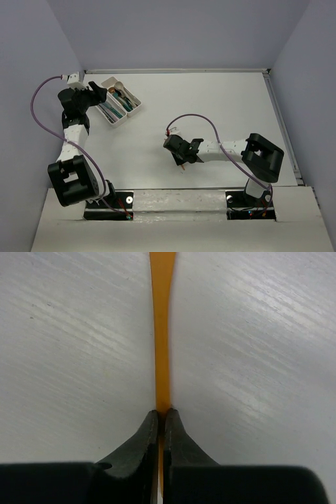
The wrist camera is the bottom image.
Distance of the orange knife at (x=162, y=321) from the lens?
It's about 12.9 cm away.
The point at (x=173, y=445) vs the point at (x=260, y=293): is the first one nearer the camera? Write 1 for yes and 0 for no.
1
Could you check if the point at (x=71, y=406) is closer to the camera than 10 cm? Write 1 for yes and 0 for no.
0
